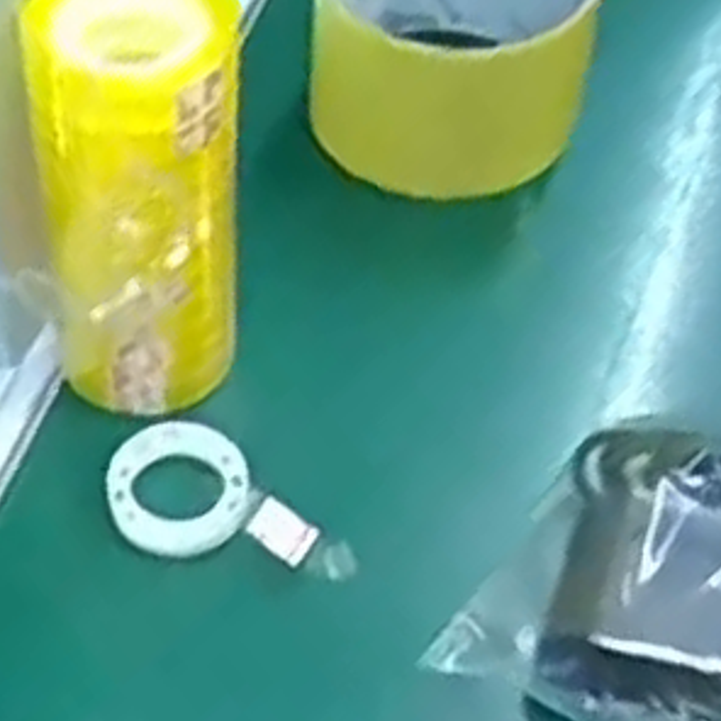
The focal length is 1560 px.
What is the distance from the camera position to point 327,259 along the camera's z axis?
55.4cm

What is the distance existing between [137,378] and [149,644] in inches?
5.44

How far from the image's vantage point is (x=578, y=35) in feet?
1.444

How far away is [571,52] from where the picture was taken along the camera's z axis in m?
0.441

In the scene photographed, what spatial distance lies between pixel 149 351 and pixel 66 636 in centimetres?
15.1

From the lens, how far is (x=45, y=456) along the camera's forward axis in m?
0.492

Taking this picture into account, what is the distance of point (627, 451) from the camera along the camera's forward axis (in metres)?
0.398

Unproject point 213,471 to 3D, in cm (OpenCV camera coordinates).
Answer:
(-3.8, 2.9, 40.5)

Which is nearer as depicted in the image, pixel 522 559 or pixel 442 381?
pixel 522 559

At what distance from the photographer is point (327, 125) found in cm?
49.0

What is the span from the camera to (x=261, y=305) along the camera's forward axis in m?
0.569

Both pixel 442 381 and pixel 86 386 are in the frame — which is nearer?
pixel 86 386

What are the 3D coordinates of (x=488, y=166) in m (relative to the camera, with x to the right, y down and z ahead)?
(0.037, -0.058, 0.482)

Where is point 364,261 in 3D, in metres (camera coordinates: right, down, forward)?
(0.001, -0.034, 0.552)

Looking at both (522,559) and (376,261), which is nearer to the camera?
(522,559)

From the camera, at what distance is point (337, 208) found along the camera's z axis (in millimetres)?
535

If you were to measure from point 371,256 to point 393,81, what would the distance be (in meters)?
0.101

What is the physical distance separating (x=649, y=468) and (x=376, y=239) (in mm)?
179

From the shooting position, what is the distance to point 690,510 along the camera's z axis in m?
0.371

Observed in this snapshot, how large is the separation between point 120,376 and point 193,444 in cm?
2.6

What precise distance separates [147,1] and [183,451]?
116 mm
